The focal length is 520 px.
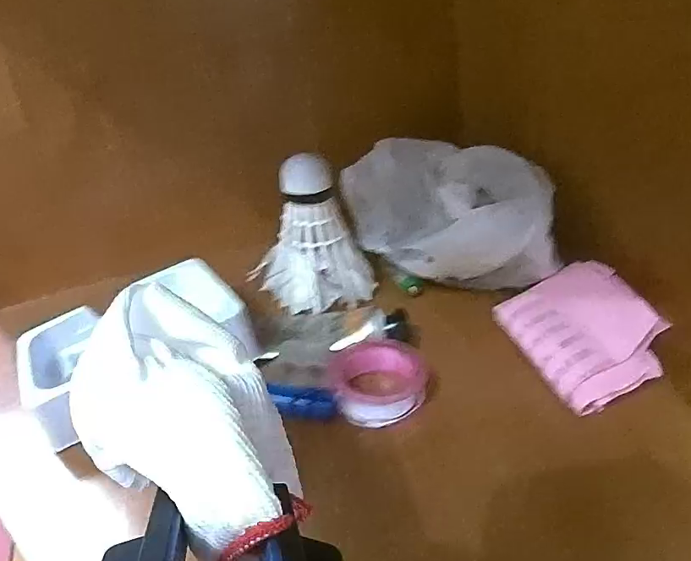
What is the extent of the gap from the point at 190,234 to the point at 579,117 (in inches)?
10.45

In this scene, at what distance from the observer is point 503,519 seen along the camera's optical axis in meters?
0.17

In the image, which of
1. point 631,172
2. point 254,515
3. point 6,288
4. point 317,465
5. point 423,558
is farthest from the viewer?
point 6,288

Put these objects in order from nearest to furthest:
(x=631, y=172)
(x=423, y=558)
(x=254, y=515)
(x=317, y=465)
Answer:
(x=254, y=515), (x=423, y=558), (x=317, y=465), (x=631, y=172)

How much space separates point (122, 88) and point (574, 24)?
26.9cm

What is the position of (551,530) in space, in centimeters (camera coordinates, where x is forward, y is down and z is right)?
(16.6, 8.6, 8.0)

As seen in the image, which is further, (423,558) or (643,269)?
(643,269)

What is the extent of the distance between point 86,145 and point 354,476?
10.35 inches

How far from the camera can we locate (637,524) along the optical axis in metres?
0.16

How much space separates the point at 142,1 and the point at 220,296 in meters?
0.20

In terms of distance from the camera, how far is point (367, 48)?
0.34 meters

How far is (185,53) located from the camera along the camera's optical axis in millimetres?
300

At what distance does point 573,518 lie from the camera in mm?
169

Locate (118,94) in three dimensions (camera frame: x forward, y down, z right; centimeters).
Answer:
(29.7, -12.5, -13.6)

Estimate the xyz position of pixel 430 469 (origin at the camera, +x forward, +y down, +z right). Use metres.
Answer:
(0.195, 0.072, 0.036)

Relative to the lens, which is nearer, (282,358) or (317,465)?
(317,465)

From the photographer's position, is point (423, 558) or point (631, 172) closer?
point (423, 558)

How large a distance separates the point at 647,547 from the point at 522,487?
0.06 m

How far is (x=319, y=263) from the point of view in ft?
0.93

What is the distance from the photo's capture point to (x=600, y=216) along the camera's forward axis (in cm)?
26.3

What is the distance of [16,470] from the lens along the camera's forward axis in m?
0.20

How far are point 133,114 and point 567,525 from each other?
1.065 feet

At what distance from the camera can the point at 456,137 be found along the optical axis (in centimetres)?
38.6
